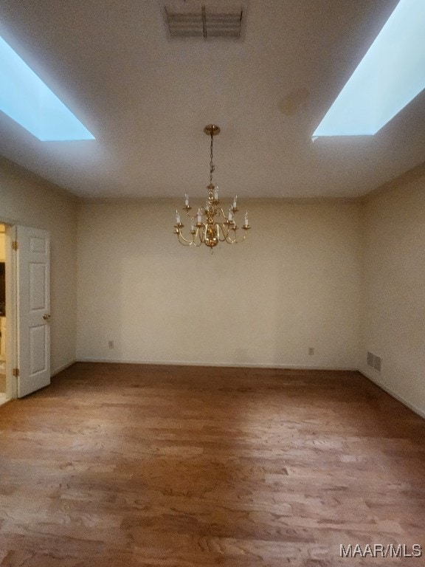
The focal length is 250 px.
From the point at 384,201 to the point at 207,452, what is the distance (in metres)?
4.01

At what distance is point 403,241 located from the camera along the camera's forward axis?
327cm

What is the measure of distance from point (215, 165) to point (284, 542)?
10.7 feet

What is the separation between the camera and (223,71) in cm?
158

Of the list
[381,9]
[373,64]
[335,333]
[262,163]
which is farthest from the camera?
[335,333]

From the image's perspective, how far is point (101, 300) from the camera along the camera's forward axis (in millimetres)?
4520

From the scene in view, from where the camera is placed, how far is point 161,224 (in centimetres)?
445

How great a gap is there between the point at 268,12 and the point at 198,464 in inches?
119

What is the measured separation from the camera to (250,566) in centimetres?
139

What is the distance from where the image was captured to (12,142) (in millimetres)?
2480

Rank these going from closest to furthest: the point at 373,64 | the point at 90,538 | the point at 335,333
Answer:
the point at 90,538 < the point at 373,64 < the point at 335,333

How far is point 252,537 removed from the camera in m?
1.54

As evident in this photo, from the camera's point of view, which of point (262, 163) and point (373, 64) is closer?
point (373, 64)

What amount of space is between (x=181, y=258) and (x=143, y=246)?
2.32 feet

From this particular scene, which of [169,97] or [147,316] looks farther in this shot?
[147,316]

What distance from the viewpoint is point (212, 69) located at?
1567mm

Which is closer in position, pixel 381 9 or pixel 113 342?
pixel 381 9

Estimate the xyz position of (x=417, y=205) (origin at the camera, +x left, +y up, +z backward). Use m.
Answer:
(-2.49, 0.94, -3.03)

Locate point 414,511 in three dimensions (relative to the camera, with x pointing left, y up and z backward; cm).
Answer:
(-139, -157, -173)

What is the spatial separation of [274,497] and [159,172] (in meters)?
3.42

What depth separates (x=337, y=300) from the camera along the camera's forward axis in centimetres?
432

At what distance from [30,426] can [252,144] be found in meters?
3.66

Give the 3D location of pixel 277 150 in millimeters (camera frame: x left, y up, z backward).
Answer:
(-658, 1350, -2555)
